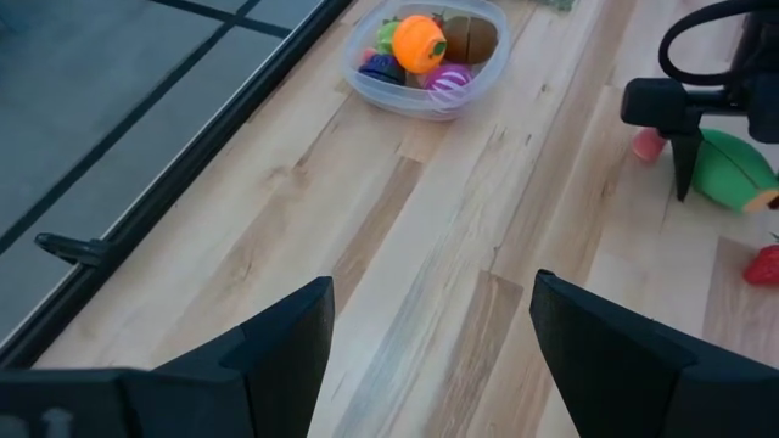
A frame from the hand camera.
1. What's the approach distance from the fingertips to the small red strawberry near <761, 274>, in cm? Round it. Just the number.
18
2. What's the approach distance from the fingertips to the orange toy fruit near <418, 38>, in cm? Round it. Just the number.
33
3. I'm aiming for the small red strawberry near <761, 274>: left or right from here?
right
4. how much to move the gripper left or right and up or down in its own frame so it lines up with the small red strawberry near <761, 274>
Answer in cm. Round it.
28 to the right, 9 down
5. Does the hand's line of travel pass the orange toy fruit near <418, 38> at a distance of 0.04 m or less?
No.
